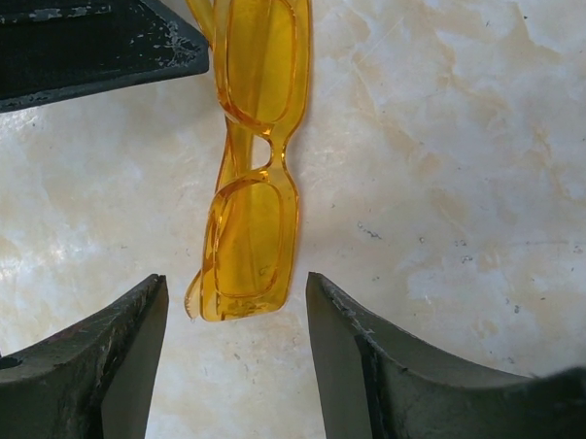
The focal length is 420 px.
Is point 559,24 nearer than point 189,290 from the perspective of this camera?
Yes

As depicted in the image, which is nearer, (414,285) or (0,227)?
(414,285)

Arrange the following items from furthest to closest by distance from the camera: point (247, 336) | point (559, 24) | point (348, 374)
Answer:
point (247, 336) → point (559, 24) → point (348, 374)

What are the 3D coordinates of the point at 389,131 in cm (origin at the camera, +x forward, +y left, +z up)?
(18.2, -4.0, 3.7)

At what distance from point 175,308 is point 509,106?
174 mm

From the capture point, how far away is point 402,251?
0.613 feet

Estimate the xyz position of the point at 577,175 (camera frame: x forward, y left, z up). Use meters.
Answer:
(0.172, -0.108, 0.017)

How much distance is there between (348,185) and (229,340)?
95 millimetres

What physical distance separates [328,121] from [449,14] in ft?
0.201

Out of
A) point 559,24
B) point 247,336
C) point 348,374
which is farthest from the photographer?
point 247,336

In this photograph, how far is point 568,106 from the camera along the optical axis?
169 millimetres

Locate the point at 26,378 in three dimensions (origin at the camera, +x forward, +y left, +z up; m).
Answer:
(0.057, 0.039, -0.023)

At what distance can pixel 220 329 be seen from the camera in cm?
20.8

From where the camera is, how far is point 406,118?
18.0cm

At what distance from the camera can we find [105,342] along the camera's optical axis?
8.2cm

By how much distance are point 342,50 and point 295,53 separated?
0.064 feet

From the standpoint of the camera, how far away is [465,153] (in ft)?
0.583

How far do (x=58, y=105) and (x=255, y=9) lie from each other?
0.377 feet

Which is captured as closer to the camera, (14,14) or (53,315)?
(14,14)

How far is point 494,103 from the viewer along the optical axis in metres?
0.174

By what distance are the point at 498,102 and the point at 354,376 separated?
0.436 ft

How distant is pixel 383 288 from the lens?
0.624 ft

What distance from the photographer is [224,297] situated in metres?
0.196
